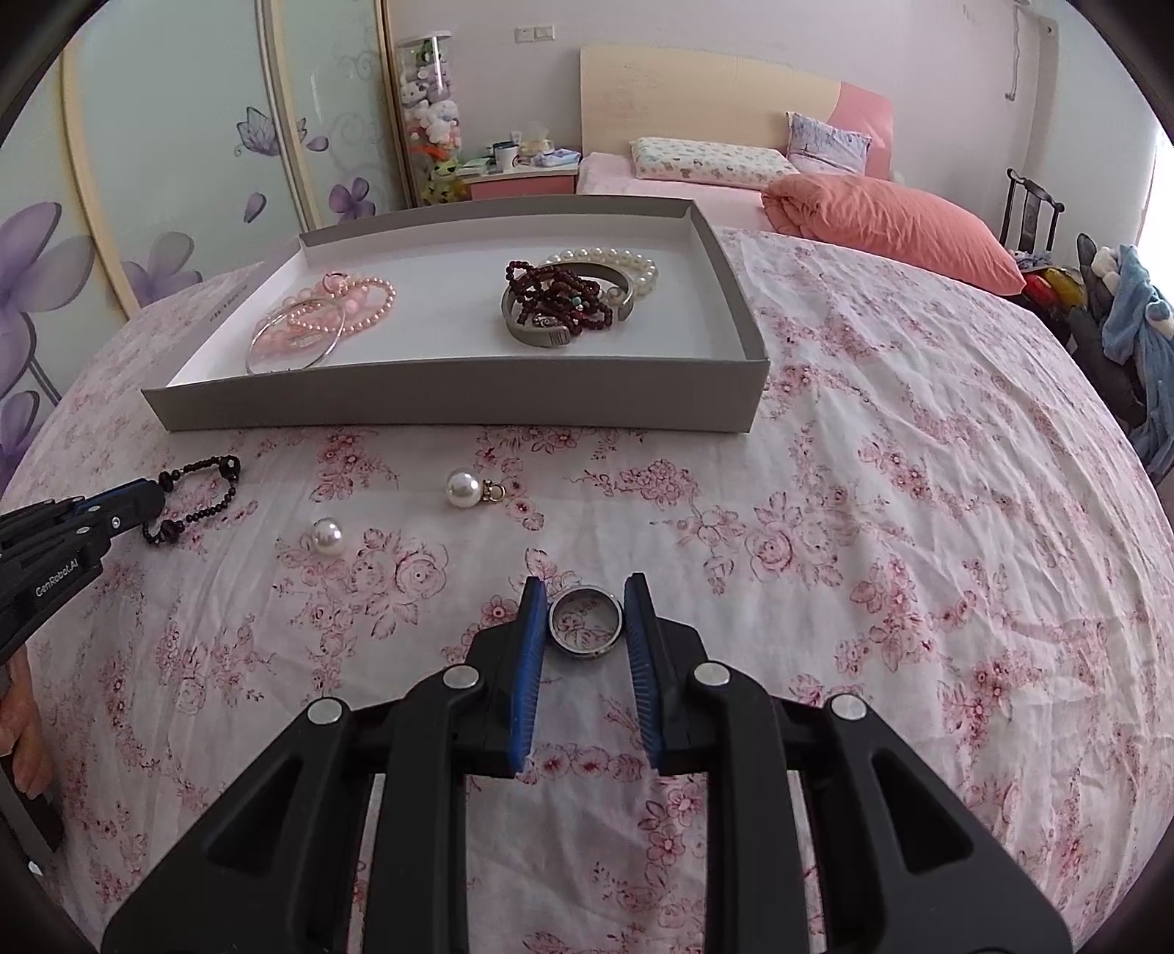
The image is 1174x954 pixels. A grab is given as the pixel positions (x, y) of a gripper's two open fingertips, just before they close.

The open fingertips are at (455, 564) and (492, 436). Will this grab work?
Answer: No

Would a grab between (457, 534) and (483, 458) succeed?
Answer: Yes

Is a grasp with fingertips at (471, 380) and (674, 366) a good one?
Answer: No

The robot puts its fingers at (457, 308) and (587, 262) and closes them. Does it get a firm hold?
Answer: No

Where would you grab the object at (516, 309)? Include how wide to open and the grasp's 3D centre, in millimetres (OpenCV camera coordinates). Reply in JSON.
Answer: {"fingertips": [[484, 316], [652, 305]], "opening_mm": 87, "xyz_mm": [-9, -85, 219]}

